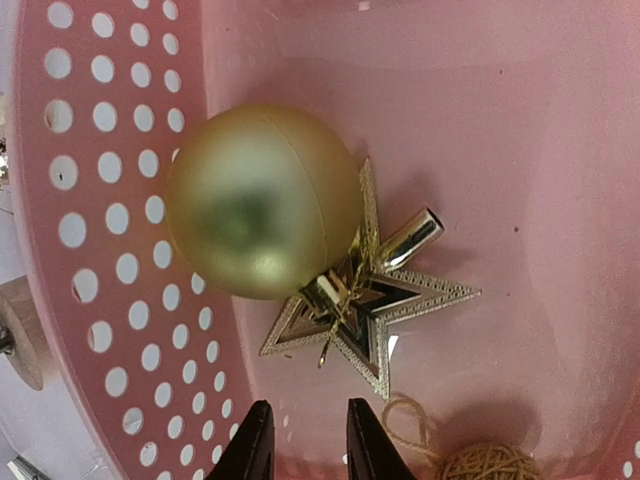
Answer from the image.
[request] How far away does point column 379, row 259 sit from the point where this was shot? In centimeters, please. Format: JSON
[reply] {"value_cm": 11.7}
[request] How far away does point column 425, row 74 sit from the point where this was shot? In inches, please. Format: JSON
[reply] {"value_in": 4.0}
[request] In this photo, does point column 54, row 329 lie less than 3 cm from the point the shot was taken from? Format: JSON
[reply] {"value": false}
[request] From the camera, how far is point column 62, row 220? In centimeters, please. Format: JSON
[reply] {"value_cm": 7.1}
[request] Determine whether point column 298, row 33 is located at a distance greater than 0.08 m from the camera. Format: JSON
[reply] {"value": true}
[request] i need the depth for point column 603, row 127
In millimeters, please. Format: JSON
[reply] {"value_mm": 86}
